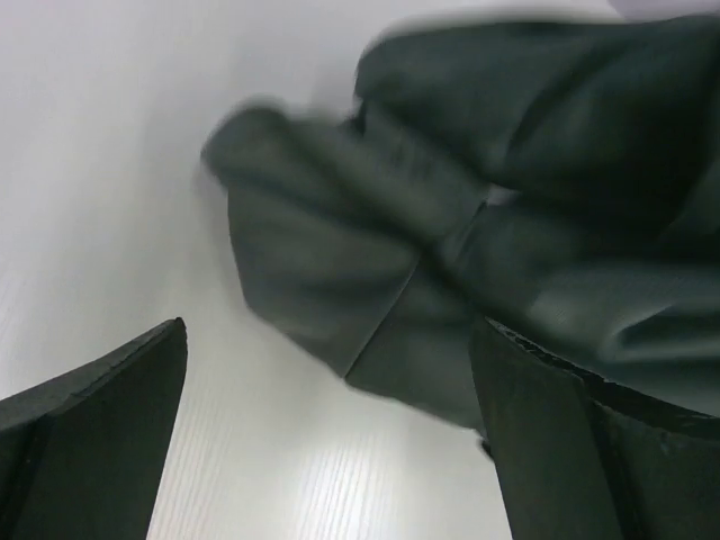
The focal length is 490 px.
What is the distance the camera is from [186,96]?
28.4 centimetres

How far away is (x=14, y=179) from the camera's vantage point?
8.96 inches

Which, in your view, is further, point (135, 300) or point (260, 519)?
point (260, 519)

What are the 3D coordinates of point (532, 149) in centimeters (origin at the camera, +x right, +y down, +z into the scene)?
(10.0, -7.0, 28.9)

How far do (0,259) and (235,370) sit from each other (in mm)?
131

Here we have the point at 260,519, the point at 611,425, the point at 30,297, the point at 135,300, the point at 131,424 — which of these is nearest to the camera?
the point at 611,425

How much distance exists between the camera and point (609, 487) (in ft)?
0.250

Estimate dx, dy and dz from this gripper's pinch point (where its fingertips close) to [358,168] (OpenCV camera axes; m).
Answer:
(0.008, -0.073, 0.109)

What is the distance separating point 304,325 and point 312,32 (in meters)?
0.213

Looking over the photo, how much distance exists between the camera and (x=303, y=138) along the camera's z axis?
25.7 centimetres

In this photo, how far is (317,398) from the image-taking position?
0.310 m

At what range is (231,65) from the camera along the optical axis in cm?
30.3

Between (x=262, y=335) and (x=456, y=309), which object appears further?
(x=262, y=335)

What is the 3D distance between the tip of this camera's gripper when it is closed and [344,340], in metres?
0.121

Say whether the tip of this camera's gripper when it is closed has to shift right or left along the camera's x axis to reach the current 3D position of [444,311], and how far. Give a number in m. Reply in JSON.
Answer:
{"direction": "right", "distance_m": 0.055}

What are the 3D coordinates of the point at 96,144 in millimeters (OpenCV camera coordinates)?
(-140, -67, 251)

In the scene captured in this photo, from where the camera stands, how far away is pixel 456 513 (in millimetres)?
368

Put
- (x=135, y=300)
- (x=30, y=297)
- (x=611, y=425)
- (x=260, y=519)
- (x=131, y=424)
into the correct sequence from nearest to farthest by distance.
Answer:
(x=611, y=425) → (x=131, y=424) → (x=30, y=297) → (x=135, y=300) → (x=260, y=519)

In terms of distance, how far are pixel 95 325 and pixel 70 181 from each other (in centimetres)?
7.5

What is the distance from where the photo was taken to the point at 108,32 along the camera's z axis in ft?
0.858

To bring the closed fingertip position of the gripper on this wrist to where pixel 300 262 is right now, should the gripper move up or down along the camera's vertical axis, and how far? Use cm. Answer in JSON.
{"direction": "up", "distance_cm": 2.3}

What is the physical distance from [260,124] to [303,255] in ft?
0.242

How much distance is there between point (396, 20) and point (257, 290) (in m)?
0.264

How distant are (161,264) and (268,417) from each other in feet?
0.361

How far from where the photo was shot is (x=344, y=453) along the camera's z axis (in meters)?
0.318

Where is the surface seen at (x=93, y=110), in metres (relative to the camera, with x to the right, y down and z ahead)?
(-0.143, -0.085, 0.252)

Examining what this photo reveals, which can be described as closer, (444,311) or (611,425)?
(611,425)
